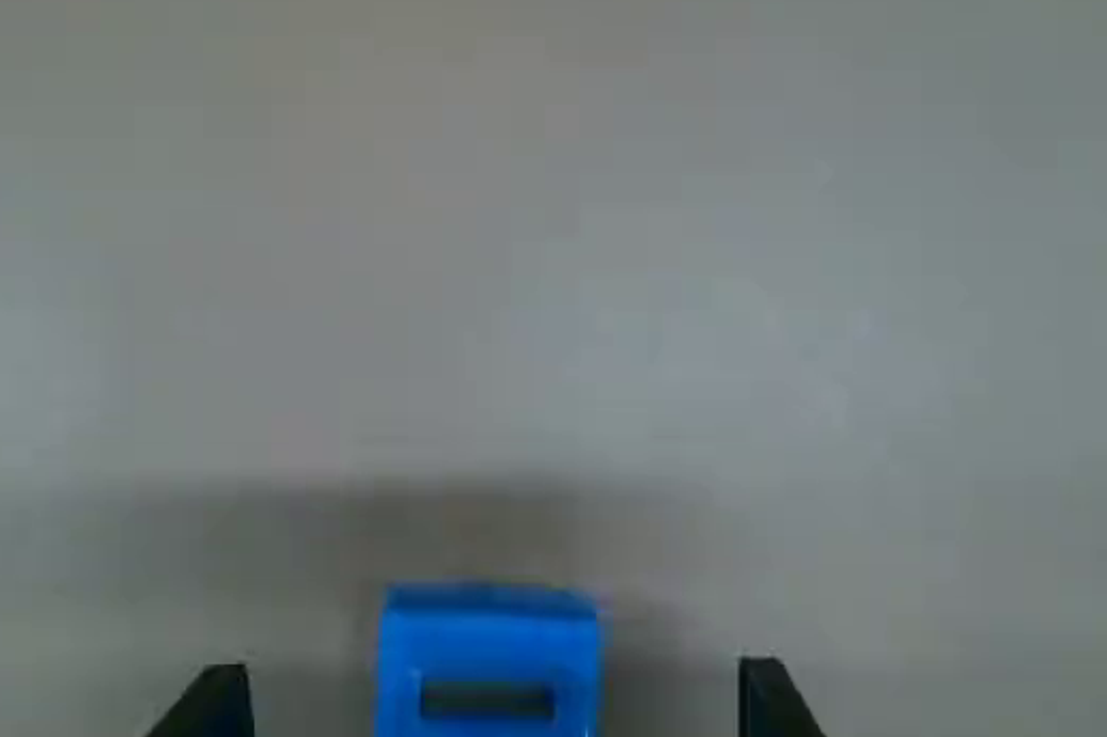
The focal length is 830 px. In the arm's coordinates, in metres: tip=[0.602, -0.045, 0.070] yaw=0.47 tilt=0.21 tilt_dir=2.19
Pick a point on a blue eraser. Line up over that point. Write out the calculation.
Blue eraser: at (490, 671)
Spot straight below the gripper: (513, 636)
Gap right in the image ≈ -0.005 m
Gap up in the image ≈ -0.008 m
Image right, in the arm's axes = (cos(yaw), sin(yaw)) = (cos(0.47), sin(0.47)) = (0.892, 0.453)
Image up, in the arm's axes = (-sin(yaw), cos(yaw)) = (-0.453, 0.892)
Move = gap right · image right + gap up · image up = -0.005 · (0.892, 0.453) + (-0.008) · (-0.453, 0.892) = (-0.001, -0.009) m
Target = tip + move = (0.602, -0.045) + (-0.001, -0.009) = (0.601, -0.054) m
Distance to move = √((-0.001)² + (-0.009)²) = 0.009 m
Lined up already (within 0.02 m)? 0.009 < 0.02, so yes
